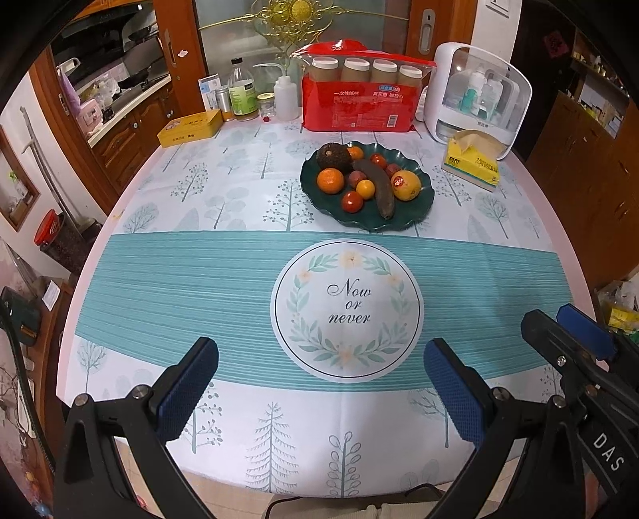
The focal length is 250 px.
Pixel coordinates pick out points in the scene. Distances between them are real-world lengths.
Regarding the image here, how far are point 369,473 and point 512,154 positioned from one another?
0.917 meters

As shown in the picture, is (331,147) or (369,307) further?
(331,147)

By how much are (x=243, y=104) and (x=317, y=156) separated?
36.0cm

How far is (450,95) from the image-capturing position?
462 millimetres

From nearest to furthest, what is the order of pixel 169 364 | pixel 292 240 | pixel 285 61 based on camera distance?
pixel 169 364 < pixel 292 240 < pixel 285 61

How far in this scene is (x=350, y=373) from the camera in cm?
27.1

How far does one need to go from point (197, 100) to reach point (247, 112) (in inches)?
8.56

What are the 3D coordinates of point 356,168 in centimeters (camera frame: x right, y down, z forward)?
(7.0, -18.6, 41.8)

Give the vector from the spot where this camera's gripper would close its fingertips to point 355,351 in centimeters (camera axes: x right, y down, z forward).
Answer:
(4.5, 6.3, 15.3)

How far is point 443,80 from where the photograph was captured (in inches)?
15.12

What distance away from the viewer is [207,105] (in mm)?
568

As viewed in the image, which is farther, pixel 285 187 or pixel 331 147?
pixel 285 187

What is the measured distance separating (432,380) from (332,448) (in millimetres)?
202

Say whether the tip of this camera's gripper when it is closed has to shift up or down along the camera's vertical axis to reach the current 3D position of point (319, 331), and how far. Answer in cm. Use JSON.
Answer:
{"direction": "down", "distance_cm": 4.0}

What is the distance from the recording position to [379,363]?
0.275m

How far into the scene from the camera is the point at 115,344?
27.6 cm

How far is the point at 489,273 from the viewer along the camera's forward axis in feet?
1.099

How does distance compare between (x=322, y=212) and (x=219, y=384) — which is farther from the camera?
(x=322, y=212)

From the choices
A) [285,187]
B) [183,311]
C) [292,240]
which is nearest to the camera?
[183,311]

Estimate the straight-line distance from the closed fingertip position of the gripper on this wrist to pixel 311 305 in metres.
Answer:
0.185

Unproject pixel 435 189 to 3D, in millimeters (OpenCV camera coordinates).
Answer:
(234, -160, 430)

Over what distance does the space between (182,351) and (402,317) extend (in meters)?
0.297

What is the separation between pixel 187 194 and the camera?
43.2cm

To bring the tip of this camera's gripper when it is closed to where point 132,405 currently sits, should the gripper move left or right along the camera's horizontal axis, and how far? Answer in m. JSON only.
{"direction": "left", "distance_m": 0.062}

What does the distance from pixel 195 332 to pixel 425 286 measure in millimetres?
325

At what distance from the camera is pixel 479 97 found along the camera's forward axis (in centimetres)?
42.2

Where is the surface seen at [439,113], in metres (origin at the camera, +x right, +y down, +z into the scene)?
(0.294, -0.382, 0.454)
